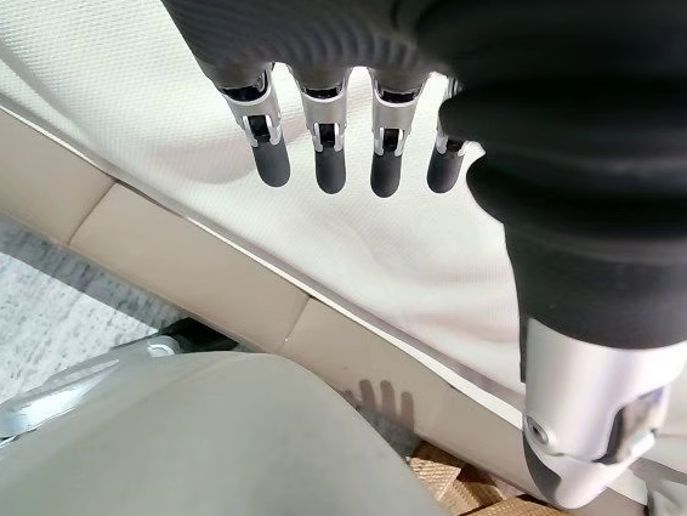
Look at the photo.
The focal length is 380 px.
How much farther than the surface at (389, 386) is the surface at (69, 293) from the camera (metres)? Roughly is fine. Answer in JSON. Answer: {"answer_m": 0.10}
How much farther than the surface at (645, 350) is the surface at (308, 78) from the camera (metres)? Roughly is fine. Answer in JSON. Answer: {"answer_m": 0.04}
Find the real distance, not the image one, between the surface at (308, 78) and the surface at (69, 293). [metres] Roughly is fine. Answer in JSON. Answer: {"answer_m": 0.60}
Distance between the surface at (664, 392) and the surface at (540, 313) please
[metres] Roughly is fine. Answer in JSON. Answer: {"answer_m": 0.03}
